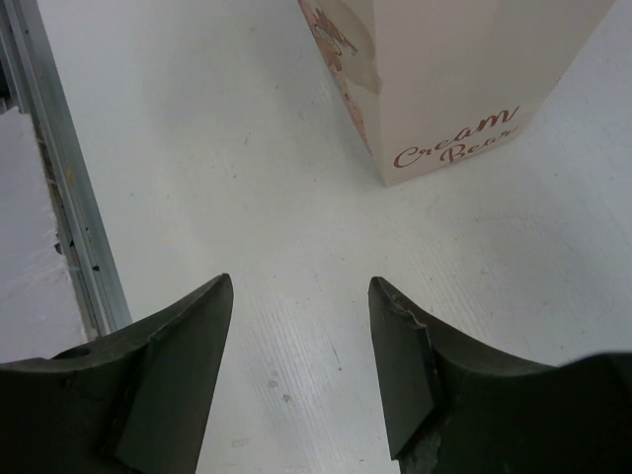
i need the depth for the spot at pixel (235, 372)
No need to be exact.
I'd say 31 cm.
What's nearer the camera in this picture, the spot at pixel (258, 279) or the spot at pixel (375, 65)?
That would be the spot at pixel (375, 65).
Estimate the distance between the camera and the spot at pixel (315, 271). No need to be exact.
Roughly 31 cm from the viewpoint.
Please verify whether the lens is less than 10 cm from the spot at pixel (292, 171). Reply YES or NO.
NO
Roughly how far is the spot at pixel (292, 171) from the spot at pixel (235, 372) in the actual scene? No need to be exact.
I get 17 cm.
